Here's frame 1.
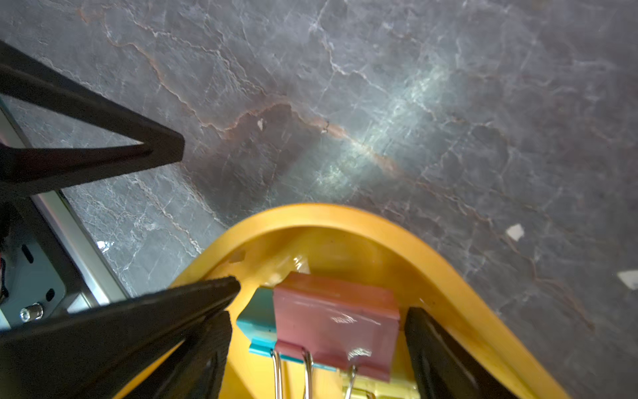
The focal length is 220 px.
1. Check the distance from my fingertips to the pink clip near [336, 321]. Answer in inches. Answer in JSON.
{"estimate_in": 0.4}
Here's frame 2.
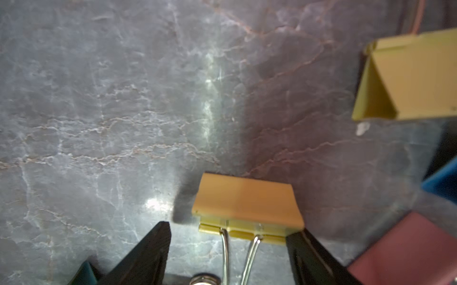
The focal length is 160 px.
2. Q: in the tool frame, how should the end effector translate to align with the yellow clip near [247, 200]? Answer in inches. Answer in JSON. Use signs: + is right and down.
{"right_in": 0.4, "down_in": -1.0}
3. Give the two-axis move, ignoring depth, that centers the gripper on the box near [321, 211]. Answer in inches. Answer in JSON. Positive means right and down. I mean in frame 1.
{"right_in": 0.1, "down_in": -2.2}
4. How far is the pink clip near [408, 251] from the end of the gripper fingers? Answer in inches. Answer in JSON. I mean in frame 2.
{"estimate_in": 3.7}
